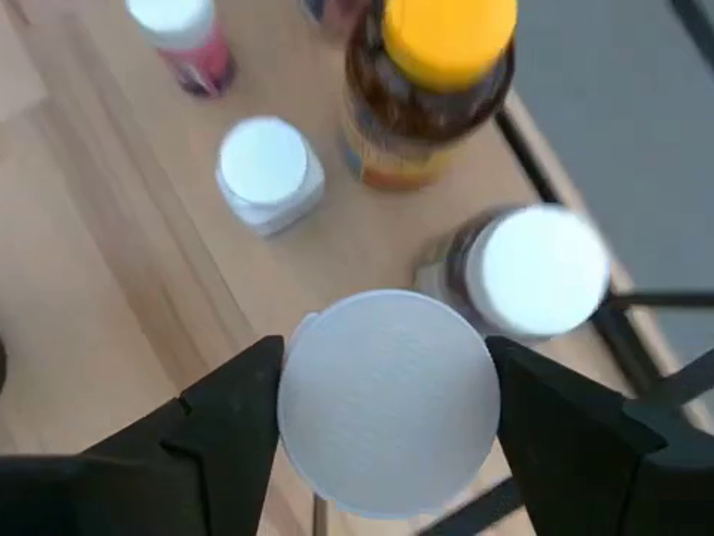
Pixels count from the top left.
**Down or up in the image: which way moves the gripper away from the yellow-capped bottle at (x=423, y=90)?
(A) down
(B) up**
A

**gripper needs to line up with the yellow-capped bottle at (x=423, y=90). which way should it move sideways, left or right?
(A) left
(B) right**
B

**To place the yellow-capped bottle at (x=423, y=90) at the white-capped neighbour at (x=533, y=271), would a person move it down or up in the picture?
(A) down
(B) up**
A

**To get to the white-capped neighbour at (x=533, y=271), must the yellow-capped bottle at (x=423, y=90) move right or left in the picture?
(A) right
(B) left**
A

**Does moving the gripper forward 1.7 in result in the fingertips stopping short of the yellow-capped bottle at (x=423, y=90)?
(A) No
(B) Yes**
B

